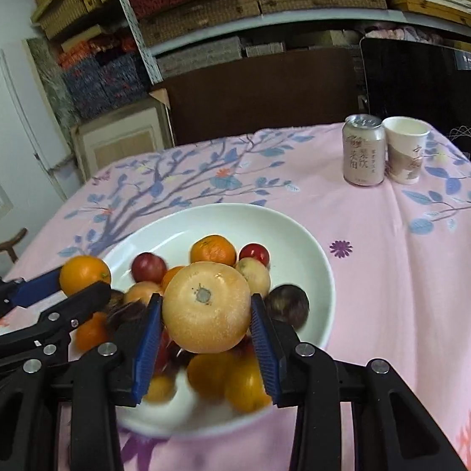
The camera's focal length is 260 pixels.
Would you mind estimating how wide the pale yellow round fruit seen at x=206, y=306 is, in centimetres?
Approximately 3.8 centimetres.
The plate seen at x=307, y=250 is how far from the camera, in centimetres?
Approximately 23.1 centimetres.
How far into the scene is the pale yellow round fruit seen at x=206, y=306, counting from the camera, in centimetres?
Approximately 10.4 centimetres.
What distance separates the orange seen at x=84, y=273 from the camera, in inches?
Approximately 6.3 inches.
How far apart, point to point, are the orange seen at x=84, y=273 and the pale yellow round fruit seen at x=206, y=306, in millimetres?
Approximately 100 millimetres.
